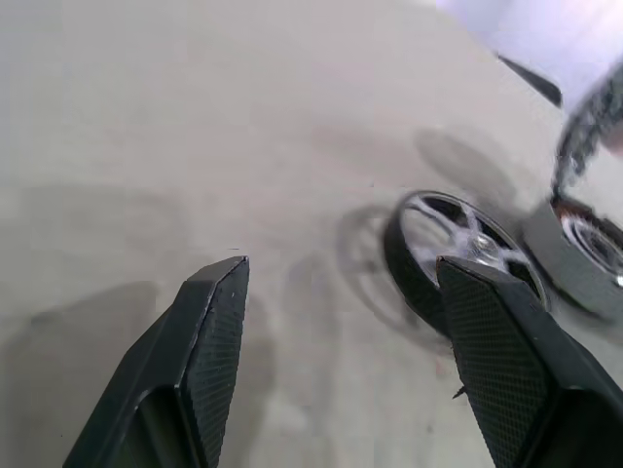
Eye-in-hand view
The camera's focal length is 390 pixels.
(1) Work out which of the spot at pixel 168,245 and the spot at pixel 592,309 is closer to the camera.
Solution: The spot at pixel 168,245
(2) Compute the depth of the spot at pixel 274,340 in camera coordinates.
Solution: About 13.7 cm
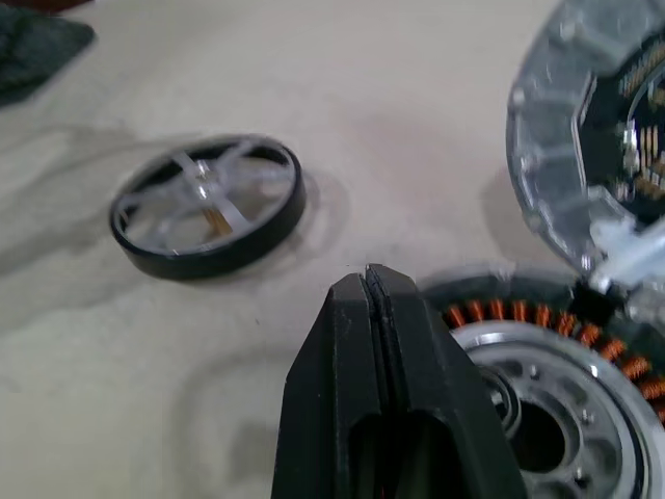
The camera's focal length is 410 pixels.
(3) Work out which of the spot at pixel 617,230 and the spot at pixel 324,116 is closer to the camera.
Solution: The spot at pixel 617,230
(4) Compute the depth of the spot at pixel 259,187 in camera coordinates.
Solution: About 19.8 cm
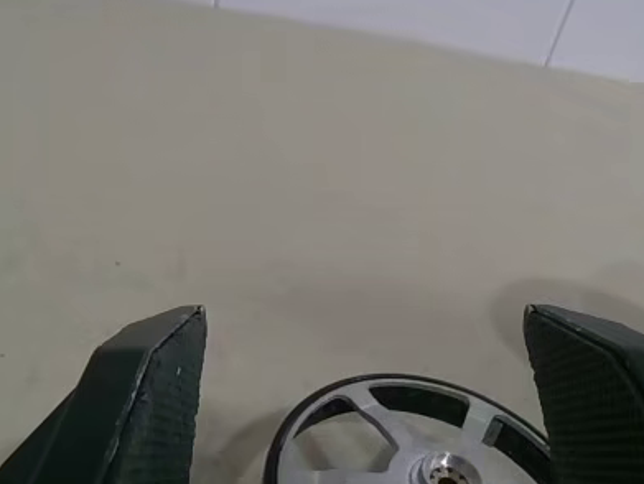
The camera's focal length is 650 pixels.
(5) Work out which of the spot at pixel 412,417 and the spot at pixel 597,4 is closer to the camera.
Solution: The spot at pixel 412,417
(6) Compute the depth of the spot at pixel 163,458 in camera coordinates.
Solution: About 7.7 cm
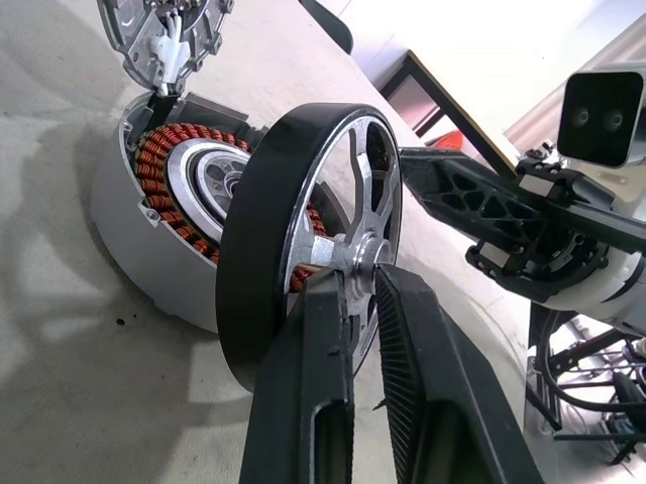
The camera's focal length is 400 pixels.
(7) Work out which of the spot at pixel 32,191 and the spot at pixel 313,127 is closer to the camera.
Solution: The spot at pixel 313,127
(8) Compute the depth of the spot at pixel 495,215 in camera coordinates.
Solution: About 17.1 cm
